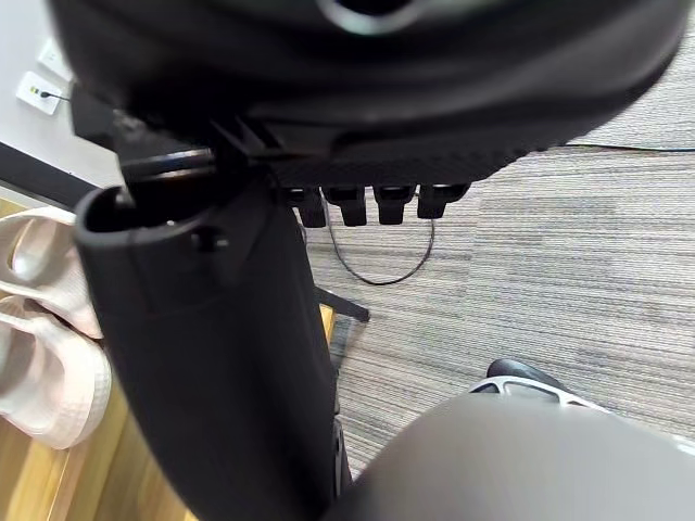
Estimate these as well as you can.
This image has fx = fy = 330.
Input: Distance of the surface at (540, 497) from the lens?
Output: 3.6 in.
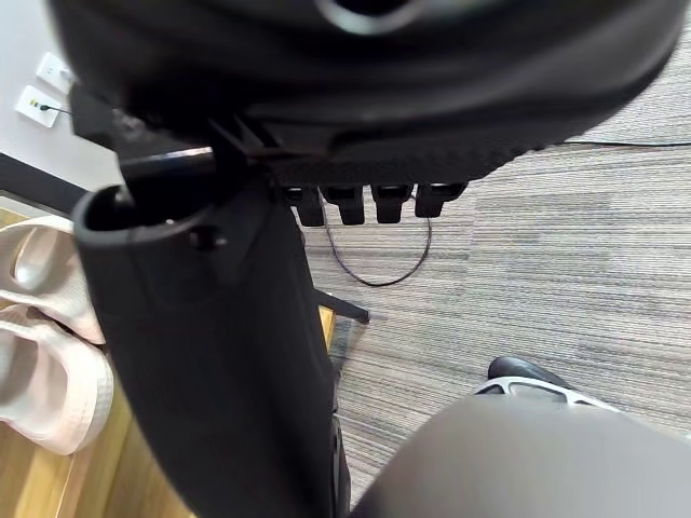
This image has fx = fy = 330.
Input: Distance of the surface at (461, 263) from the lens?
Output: 24.4 in.
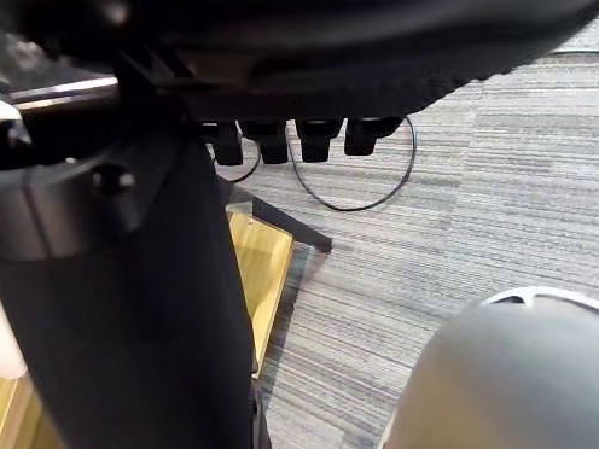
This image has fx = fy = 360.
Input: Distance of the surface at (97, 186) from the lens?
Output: 1.7 in.
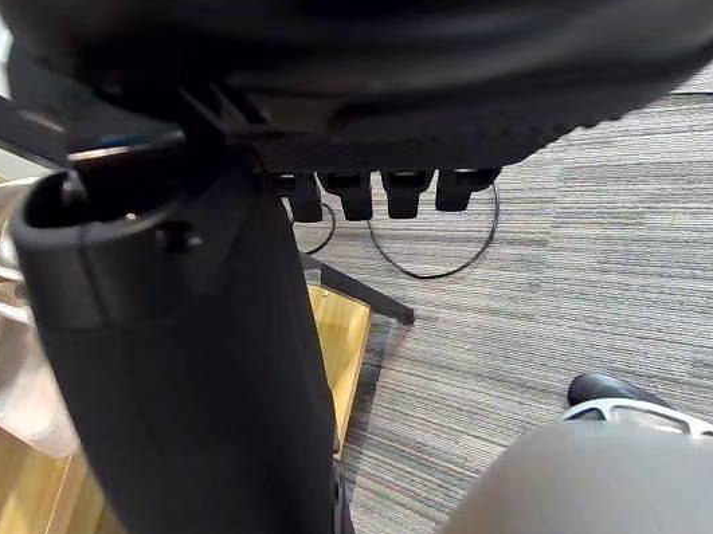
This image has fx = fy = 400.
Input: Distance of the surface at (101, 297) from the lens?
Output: 1.6 in.
